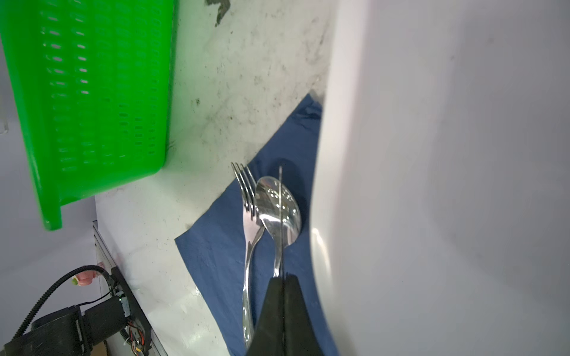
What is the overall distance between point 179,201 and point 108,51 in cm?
13.9

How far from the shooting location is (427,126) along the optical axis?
81 millimetres

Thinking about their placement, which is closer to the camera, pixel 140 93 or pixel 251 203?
pixel 251 203

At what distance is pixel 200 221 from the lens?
19.4 cm

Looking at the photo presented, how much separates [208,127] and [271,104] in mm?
72

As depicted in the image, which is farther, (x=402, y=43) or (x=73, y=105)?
(x=73, y=105)

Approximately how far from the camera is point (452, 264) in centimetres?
8.2

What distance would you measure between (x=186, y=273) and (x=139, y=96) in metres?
0.186

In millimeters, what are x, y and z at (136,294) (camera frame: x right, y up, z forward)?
(-281, -221, 386)

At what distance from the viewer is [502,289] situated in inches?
2.92

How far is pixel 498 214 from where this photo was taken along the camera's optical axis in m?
0.072

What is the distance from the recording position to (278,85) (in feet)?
0.406

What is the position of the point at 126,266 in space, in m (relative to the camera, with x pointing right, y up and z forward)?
(-0.314, -0.179, 0.405)

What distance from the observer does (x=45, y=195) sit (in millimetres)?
141

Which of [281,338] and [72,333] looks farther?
[72,333]

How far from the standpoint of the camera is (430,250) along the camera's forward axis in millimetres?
86

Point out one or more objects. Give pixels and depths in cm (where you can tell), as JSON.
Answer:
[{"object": "spoon", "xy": [271, 200], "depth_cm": 12.3}, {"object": "knife", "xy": [280, 216], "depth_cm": 12.1}, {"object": "green basket", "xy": [86, 92], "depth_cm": 14.4}, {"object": "white tray", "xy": [401, 154]}, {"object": "navy paper napkin", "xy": [212, 259], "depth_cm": 19.1}, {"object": "fork", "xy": [248, 222], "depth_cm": 15.4}]

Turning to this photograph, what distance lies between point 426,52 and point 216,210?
0.553ft
